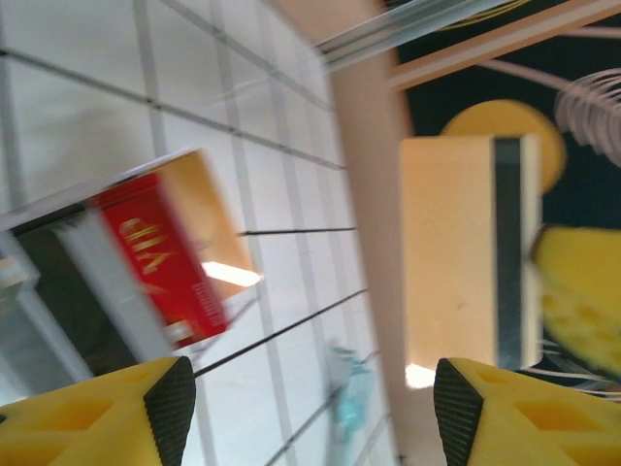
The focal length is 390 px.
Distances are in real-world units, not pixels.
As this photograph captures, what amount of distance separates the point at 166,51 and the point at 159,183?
0.173m

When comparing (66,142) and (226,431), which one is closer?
(66,142)

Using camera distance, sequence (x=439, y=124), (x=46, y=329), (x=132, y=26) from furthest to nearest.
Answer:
(x=439, y=124), (x=132, y=26), (x=46, y=329)

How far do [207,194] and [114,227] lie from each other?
5.3 cm

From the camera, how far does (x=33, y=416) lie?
0.064 metres

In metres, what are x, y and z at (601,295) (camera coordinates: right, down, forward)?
(0.098, 0.020, 0.127)

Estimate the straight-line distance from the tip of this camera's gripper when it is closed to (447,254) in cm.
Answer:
6.5

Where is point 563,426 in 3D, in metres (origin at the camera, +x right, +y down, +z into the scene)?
(0.046, 0.035, 0.069)

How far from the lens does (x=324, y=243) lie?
1.699 feet

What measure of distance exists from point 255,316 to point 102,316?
19.6 cm

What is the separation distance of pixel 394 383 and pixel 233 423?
41.7cm

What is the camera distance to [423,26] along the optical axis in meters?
0.628

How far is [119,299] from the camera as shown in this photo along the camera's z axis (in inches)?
6.60

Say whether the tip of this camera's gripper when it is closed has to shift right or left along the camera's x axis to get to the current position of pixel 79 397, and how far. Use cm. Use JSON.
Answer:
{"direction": "left", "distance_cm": 4.4}

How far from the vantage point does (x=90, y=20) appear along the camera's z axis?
247mm

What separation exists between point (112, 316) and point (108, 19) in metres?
0.212

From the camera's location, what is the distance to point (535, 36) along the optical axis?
576 mm

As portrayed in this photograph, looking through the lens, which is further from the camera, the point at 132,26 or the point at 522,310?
the point at 132,26

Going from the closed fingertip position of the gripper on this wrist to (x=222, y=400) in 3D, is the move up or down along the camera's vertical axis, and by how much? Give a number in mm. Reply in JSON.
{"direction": "down", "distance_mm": 92}

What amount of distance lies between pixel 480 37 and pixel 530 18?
0.070m

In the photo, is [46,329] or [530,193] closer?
[530,193]

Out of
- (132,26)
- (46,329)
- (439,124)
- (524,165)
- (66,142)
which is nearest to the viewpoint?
(524,165)

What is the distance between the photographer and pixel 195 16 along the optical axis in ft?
1.146

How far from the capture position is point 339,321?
20.22 inches

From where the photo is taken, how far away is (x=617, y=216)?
535 millimetres

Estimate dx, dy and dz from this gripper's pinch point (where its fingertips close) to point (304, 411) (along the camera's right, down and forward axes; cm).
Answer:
(-0.6, 14.7, 30.0)

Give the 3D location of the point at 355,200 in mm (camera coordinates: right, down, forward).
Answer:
(82, -61, 672)
